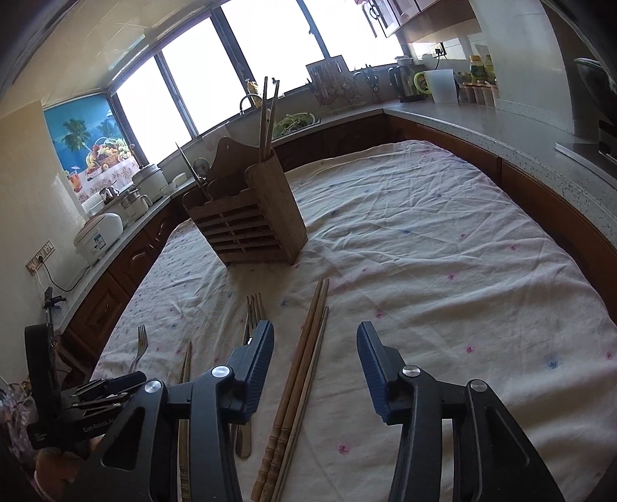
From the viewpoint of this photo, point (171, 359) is 0.25m away.
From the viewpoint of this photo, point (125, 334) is 0.34m away.
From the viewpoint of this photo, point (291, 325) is 0.24m away.
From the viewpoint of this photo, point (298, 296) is 0.27m away.
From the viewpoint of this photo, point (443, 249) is 0.23m away.
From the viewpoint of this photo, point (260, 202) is 0.26m away.
